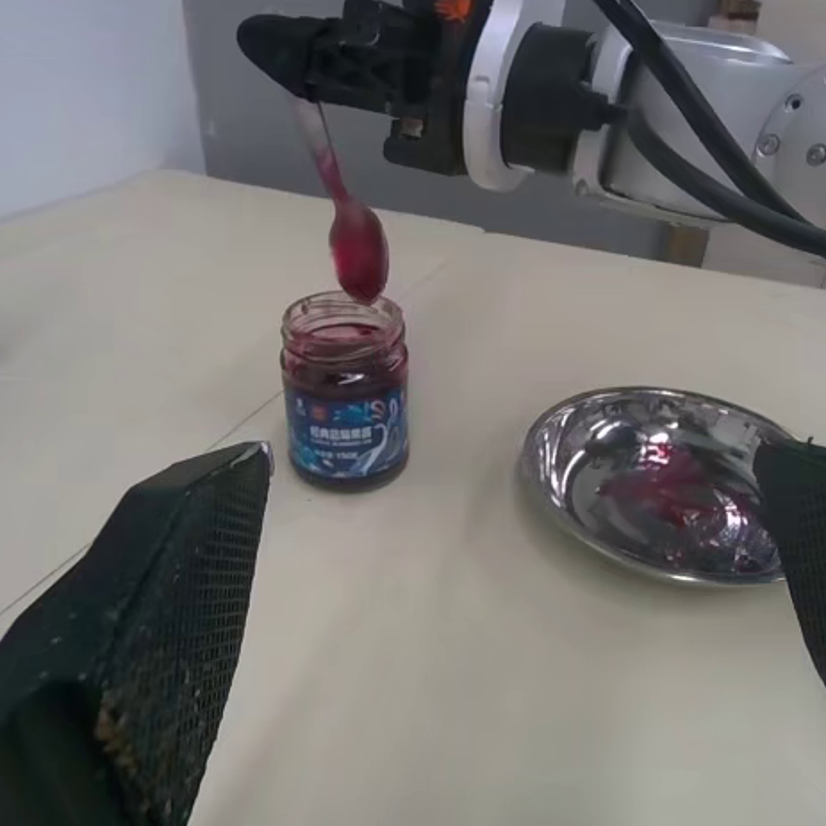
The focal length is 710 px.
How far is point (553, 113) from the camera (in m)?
0.212
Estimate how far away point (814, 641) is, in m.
0.085
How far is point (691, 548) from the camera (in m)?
0.299
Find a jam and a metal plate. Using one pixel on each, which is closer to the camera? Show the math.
Jam: pixel (343, 345), depth ≈ 29.0 cm
Metal plate: pixel (641, 470), depth ≈ 34.0 cm
Depths: 29.0 < 34.0
Closer to the camera: jam
